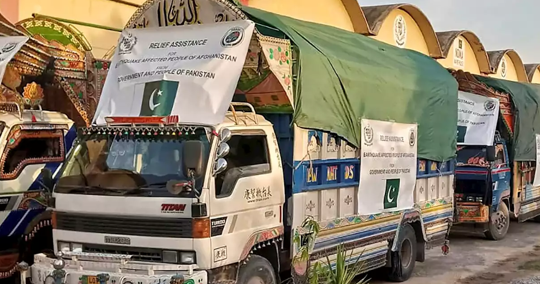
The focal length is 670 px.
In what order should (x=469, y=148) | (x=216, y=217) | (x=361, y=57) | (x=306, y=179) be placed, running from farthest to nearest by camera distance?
(x=469, y=148) > (x=361, y=57) > (x=306, y=179) > (x=216, y=217)

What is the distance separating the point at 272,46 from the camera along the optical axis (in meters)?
7.08

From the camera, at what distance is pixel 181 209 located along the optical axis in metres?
5.94

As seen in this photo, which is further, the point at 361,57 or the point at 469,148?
the point at 469,148

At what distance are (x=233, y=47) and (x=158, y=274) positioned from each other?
93.1 inches

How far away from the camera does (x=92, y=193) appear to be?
628 centimetres

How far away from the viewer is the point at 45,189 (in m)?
7.71

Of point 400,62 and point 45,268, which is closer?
point 45,268

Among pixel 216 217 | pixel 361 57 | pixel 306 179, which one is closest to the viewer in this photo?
pixel 216 217

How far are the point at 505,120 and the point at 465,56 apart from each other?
14.7m

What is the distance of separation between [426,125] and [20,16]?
6905mm

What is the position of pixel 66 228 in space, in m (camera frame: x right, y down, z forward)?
(-1.93, 0.82, 6.43)

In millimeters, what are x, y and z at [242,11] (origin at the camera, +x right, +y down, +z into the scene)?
(-295, -1418, 7329)

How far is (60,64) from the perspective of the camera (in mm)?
10366

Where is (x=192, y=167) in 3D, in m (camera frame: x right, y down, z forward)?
(-0.70, 0.23, 6.06)

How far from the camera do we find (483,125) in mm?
14173

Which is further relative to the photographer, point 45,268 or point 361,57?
point 361,57

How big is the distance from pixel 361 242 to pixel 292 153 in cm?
200

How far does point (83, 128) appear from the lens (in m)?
6.80

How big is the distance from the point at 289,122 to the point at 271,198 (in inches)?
38.3

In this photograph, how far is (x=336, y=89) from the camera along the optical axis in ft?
26.1

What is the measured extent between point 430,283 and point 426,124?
2397 mm

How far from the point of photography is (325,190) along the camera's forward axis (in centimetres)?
794
